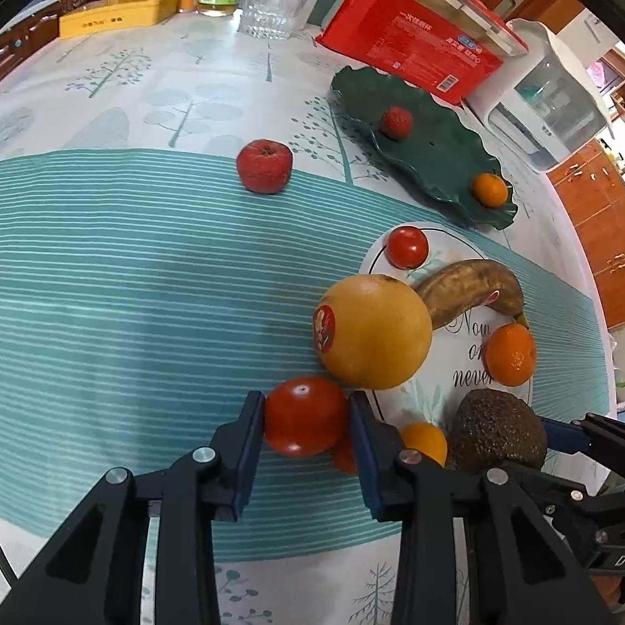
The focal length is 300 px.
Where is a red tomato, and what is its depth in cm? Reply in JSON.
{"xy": [305, 419], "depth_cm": 10.5}
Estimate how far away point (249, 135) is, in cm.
17.8
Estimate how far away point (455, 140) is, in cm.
28.2
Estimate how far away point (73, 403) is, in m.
0.101
